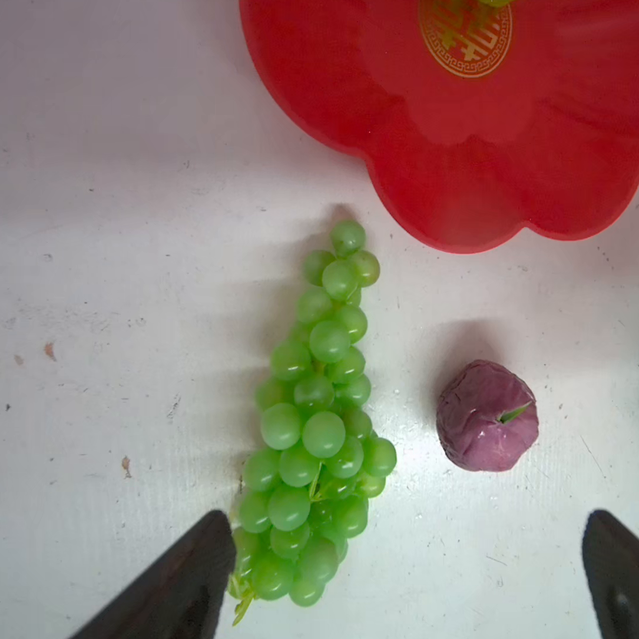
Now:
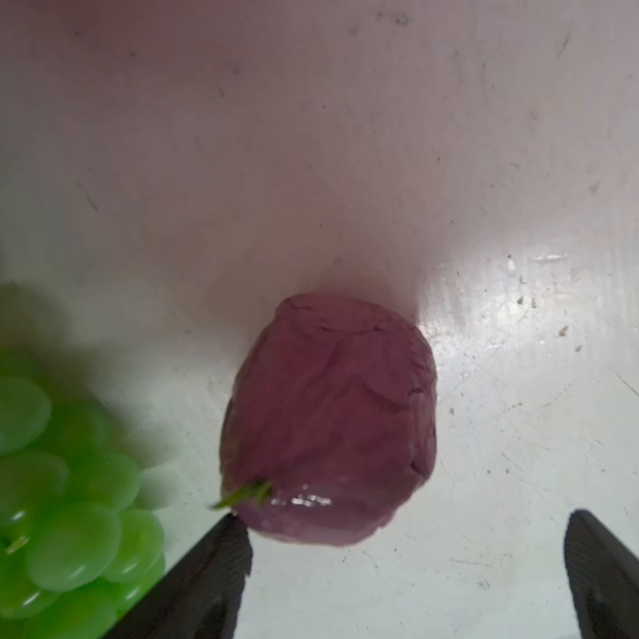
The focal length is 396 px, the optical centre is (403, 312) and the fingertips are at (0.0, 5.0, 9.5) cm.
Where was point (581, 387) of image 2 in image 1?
[565, 439]
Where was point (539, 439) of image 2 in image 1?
[543, 468]
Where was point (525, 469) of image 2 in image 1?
[534, 489]
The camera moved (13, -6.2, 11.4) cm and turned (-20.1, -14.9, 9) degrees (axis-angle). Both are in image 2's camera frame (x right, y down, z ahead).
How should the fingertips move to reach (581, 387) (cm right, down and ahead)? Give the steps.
Same point in image 1: (565, 439)
Lens distortion: small
Without the rotation = (565, 439) rotated by (20.1, 14.9, -9) degrees = (703, 266)
Shift in x = 703 - 581 = 122 px
Pixels from centre = 703 - 403 = 300 px
Depth = (focal length * move right - pixels from centre * move ahead) / shift = (396 * 13 - 300 * 11.4) / 122 = (5148 - 3420) / 122 = 1728 / 122 = 14.2 cm
Right of the camera ~ 6.4 cm
Down from the camera ~ 2.5 cm
Offset = (right, down, depth) - fingertips = (6.4, 2.5, 14.2) - (0.0, 5.0, 9.5) = (6.4, -2.5, 4.7) cm
Would closing now pinch that exact spot? no
